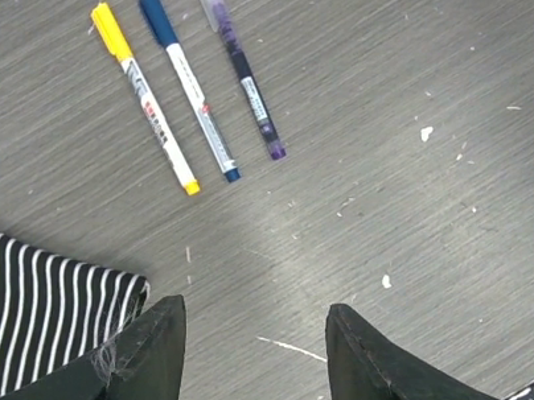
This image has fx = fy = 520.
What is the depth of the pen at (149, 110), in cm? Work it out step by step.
Physical size ≈ 14.0 cm
Endpoints: (97, 6), (192, 194)
Apparent size = √((192 − 97)² + (194 − 6)²) = 211 px
Distance from the camera = focal length × physical size ÷ apparent size = 520 × 14.0 ÷ 211 = 34.5 cm
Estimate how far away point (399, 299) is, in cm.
36.0
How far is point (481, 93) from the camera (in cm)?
35.9
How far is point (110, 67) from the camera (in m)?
0.351
